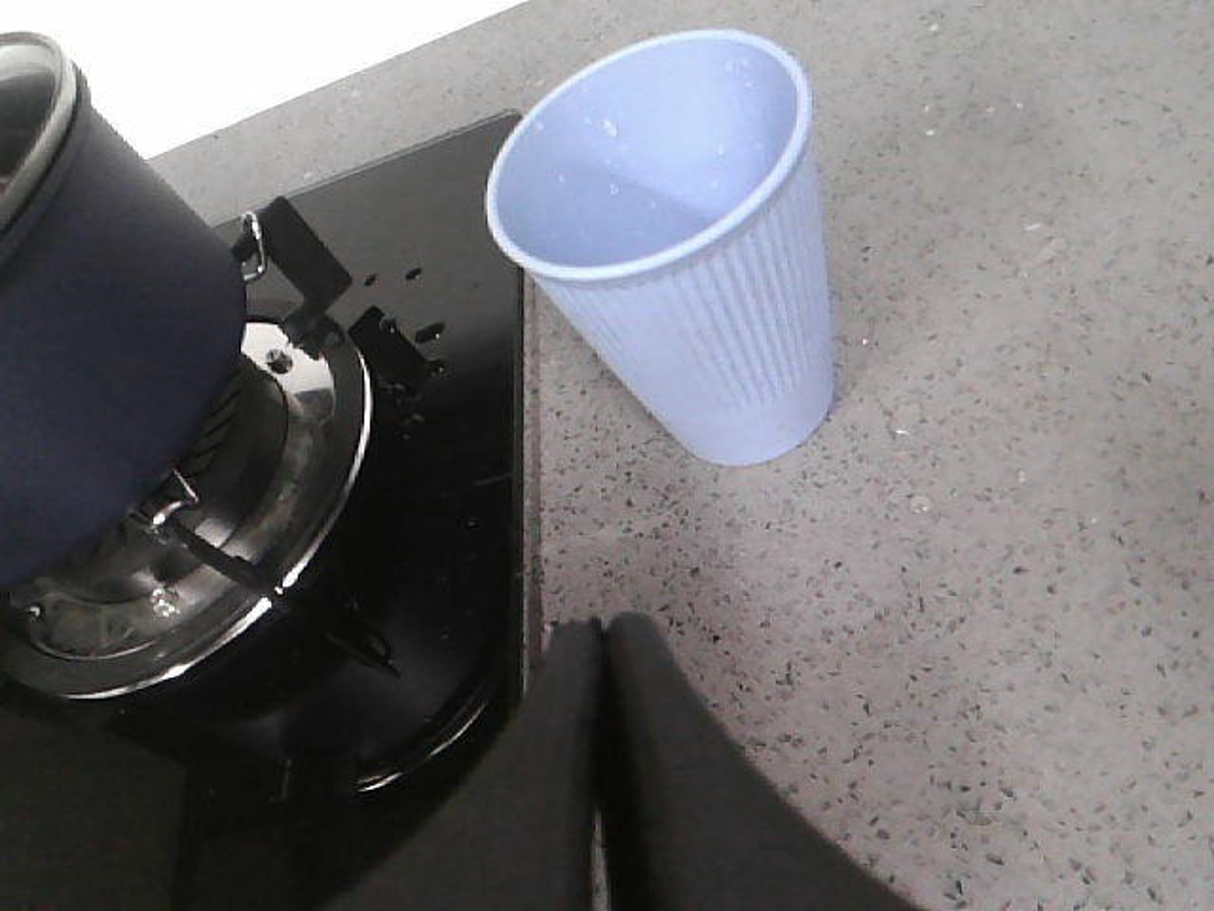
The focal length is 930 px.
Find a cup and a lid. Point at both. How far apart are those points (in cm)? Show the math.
Cup: pixel (651, 194), depth ~ 27.8 cm
Lid: pixel (35, 71), depth ~ 29.2 cm
Difference across the image ~ 19.6 cm
Depth difference = 29.2 - 27.8 = 1.4 cm
Total distance = sqrt(difference across the image**2 + depth difference**2) = sqrt(19.6**2 + 1.4**2) = 19.6 cm
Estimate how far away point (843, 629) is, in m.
0.251
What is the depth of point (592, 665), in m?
0.098
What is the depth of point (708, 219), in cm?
28.8
